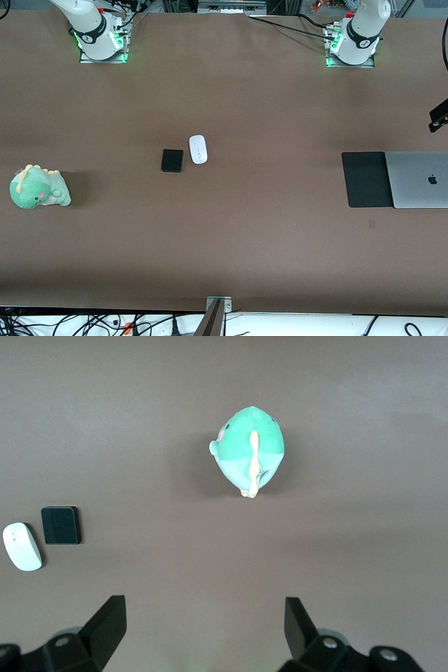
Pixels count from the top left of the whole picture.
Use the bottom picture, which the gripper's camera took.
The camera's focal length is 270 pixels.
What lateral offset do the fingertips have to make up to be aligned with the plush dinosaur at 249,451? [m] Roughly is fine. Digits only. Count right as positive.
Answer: 0.05
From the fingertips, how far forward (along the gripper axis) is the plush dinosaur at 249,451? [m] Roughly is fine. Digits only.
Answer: 0.24
